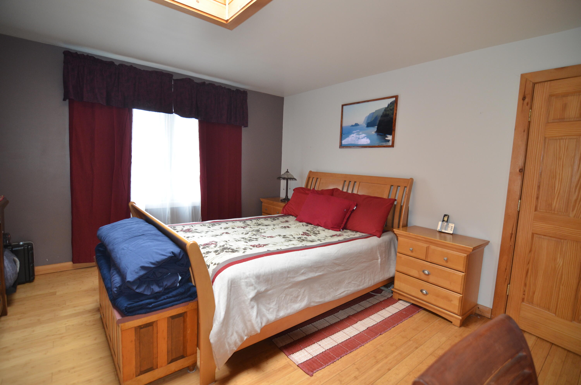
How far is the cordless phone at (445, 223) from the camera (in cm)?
254.0
